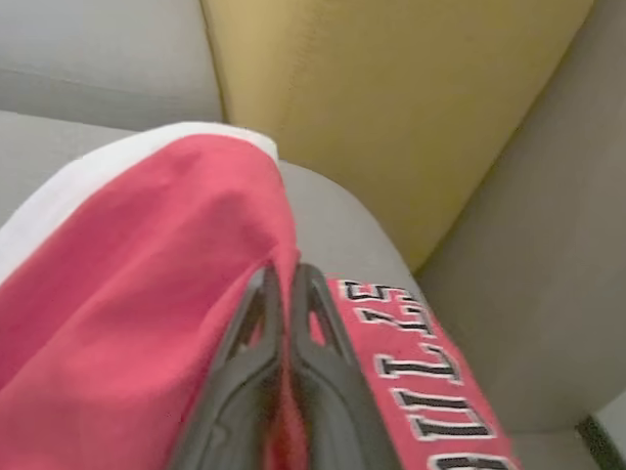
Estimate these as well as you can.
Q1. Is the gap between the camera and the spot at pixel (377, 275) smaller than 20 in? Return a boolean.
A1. true

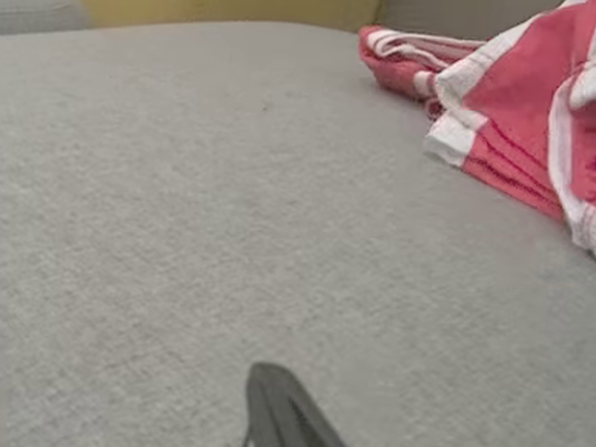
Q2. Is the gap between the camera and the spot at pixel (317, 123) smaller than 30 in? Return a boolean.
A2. true

